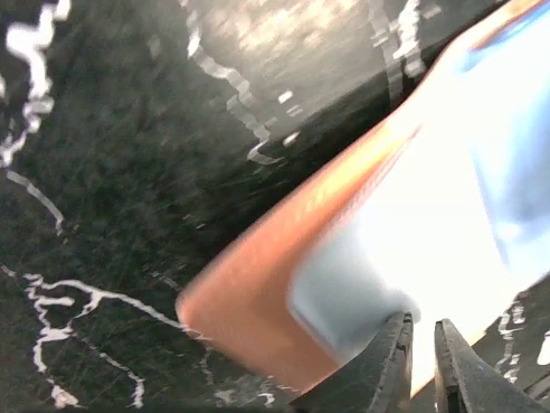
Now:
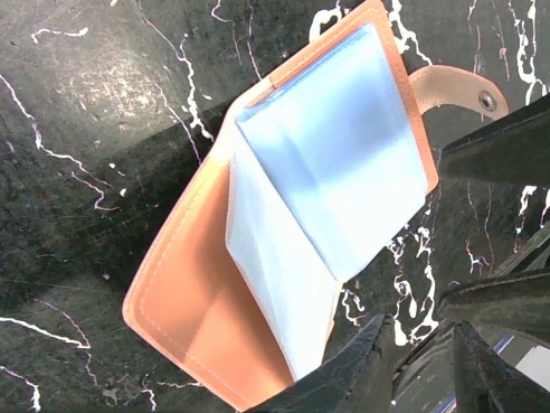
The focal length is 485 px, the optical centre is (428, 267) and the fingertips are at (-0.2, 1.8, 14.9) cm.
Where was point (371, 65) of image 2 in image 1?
out of view
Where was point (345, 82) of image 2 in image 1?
out of view
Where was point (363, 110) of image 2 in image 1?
out of view
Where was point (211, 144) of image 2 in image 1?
[413, 89]
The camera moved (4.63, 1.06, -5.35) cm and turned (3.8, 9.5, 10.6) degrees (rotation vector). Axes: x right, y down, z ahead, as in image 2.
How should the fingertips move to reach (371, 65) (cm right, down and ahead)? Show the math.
In image 1: out of view, so can't triangulate
Depth ~ 19.7 cm
Right of the camera = (x - centre x) * depth / focal length = (371 - 428) * 19.7 / 485 = -2.3 cm
Down from the camera = (y - centre y) * depth / focal length = (65 - 267) * 19.7 / 485 = -8.2 cm
From the fingertips = (right, down, depth) - fingertips = (-2.3, -8.2, 19.7) - (-0.2, 1.8, 14.9) = (-2.1, -10.0, 4.8) cm
Would the fingertips close on that exact spot? no
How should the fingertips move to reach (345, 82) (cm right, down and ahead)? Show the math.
In image 1: out of view, so can't triangulate
Depth ~ 19.0 cm
Right of the camera = (x - centre x) * depth / focal length = (345 - 428) * 19.0 / 485 = -3.3 cm
Down from the camera = (y - centre y) * depth / focal length = (82 - 267) * 19.0 / 485 = -7.2 cm
From the fingertips = (right, down, depth) - fingertips = (-3.3, -7.2, 19.0) - (-0.2, 1.8, 14.9) = (-3.1, -9.0, 4.1) cm
Would the fingertips close on that exact spot? no
